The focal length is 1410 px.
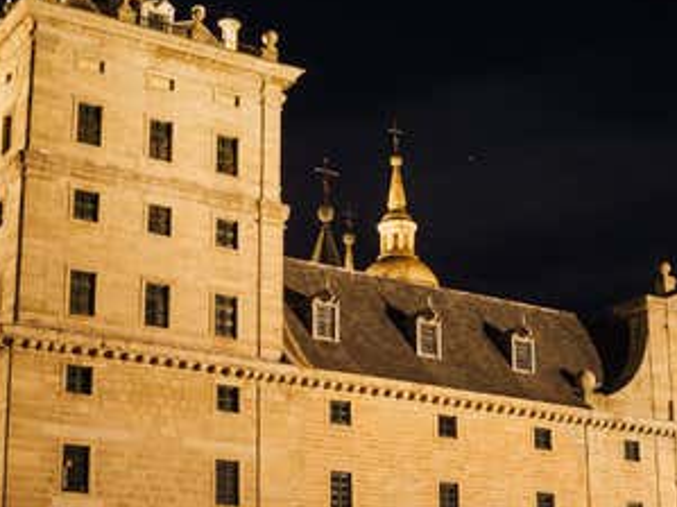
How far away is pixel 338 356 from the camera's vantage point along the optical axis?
1884 inches

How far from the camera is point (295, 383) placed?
45372 mm

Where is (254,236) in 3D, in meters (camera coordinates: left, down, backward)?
(2.76, -0.54, -47.08)

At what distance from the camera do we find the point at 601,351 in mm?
57052

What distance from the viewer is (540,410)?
5043 centimetres

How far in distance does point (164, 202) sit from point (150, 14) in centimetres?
709

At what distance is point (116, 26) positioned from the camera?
46.6 metres

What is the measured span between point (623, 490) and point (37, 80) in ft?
83.1

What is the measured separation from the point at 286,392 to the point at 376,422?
142 inches

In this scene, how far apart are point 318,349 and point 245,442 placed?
16.6 feet

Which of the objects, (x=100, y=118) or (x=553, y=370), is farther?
(x=553, y=370)

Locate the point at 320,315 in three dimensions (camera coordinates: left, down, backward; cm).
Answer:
(62, 216, -4862)

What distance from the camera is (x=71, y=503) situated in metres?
40.6

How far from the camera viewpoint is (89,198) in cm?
4463

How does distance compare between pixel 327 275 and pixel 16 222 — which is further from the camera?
pixel 327 275

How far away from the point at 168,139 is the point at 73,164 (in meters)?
3.72

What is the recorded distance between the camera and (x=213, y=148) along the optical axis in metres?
47.5

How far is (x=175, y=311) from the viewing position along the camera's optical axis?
44.4 meters

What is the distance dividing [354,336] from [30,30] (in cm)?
1479

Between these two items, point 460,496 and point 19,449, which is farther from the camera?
point 460,496

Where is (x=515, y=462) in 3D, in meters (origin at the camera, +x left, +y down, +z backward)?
(-6.27, 7.43, -49.38)
